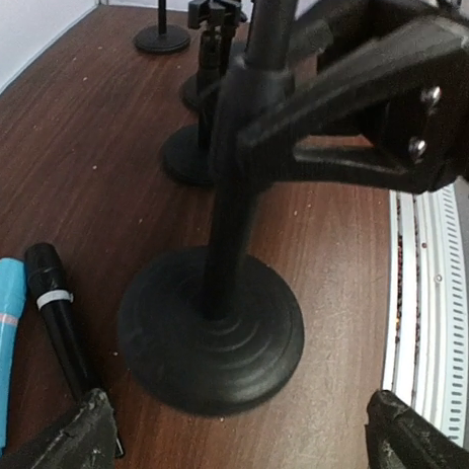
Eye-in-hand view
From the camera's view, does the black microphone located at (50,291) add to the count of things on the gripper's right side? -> no
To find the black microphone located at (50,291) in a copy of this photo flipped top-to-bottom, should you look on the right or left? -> left
